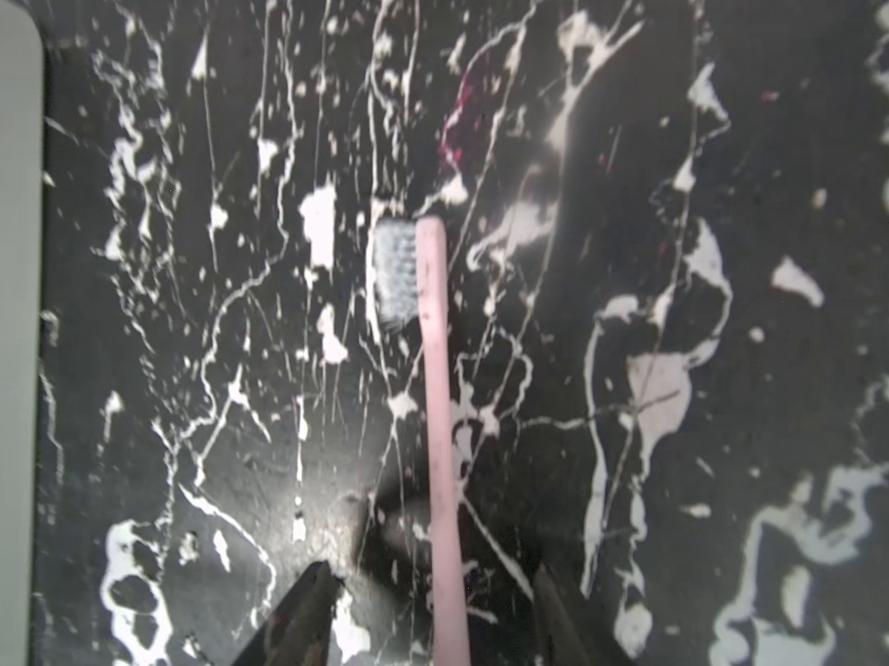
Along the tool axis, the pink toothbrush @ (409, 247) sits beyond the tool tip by 1.4 in.
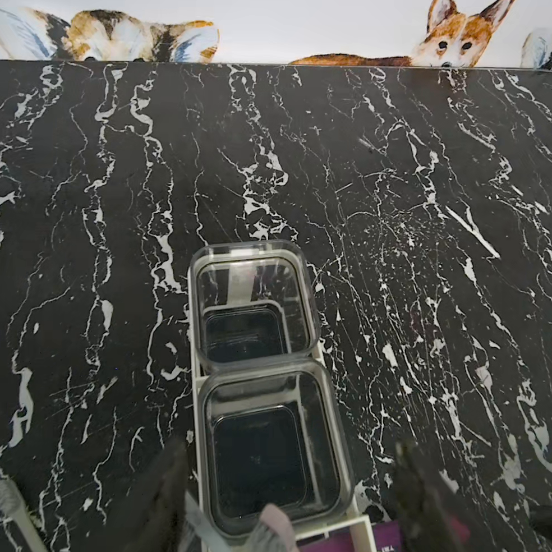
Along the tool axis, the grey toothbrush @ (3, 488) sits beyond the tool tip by 3.5 in.
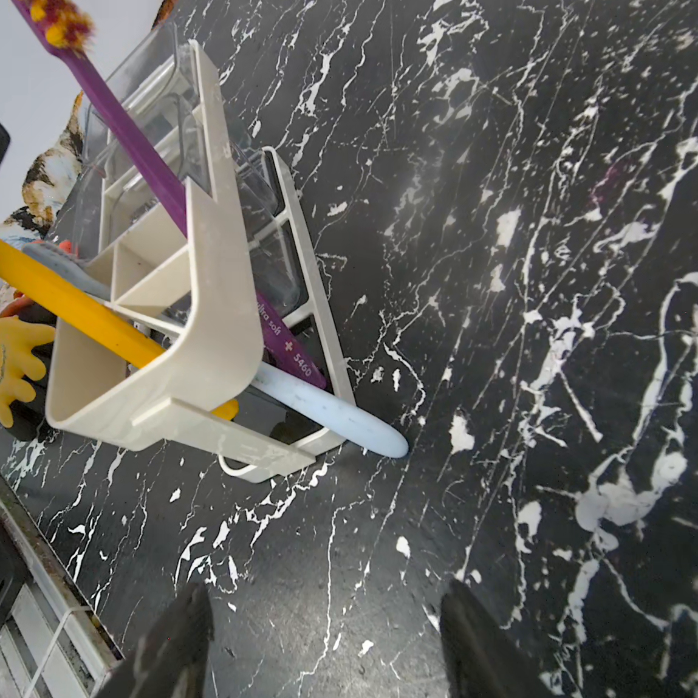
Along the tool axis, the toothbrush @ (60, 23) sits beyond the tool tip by 3.1 in.
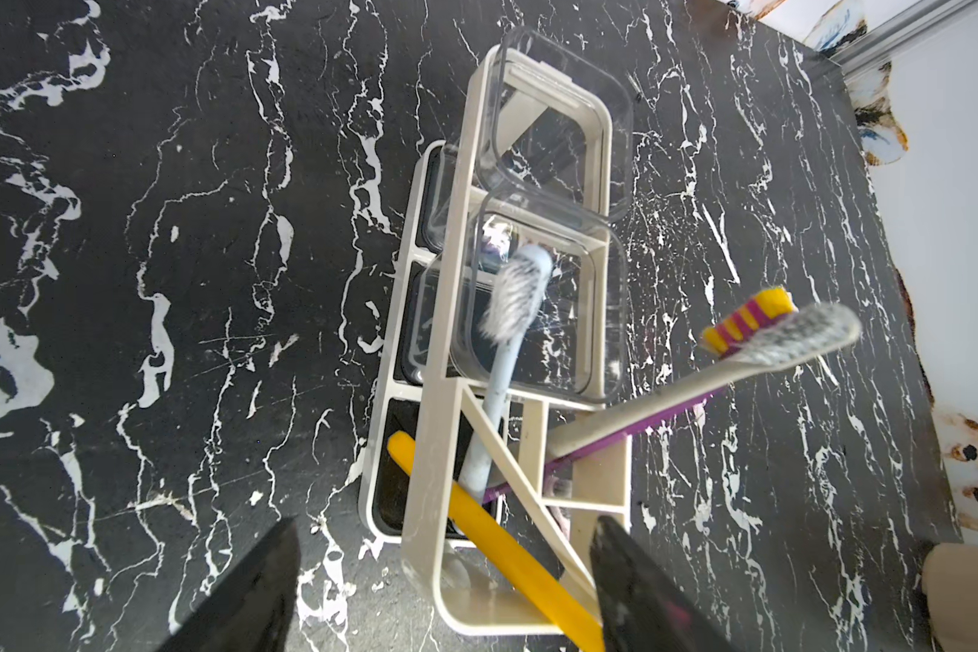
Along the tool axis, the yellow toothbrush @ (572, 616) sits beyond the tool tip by 0.7 in.
